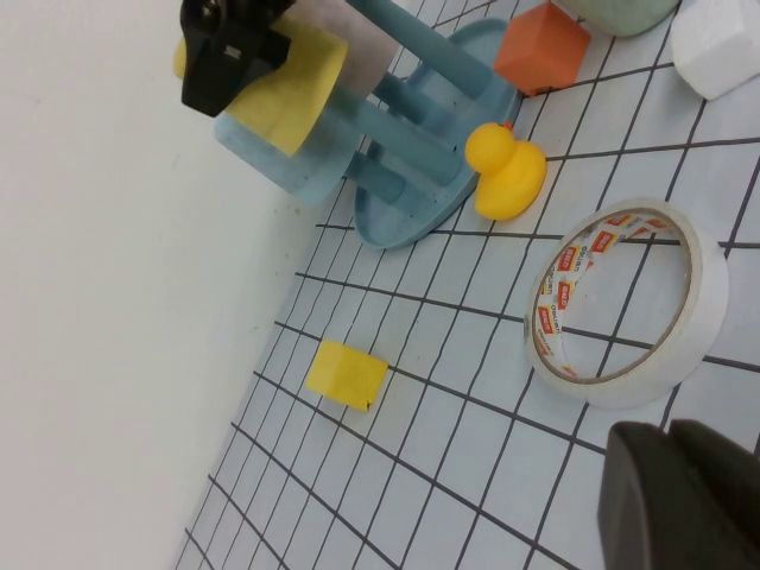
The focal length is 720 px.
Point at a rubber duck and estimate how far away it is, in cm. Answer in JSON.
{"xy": [504, 171], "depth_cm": 41.3}
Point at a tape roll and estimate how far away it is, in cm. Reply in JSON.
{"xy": [627, 302], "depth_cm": 32.9}
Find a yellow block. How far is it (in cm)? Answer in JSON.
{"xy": [346, 373], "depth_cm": 46.0}
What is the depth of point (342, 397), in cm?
46.1
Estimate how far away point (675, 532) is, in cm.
8.2
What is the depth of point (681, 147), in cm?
34.4
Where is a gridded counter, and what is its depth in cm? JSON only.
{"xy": [393, 474], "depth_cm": 42.2}
